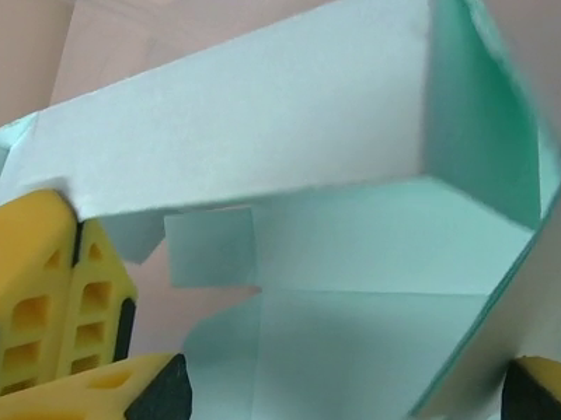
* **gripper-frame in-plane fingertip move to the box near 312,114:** left 0.6 cm / up 4.0 cm
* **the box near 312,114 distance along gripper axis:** 2.2 cm
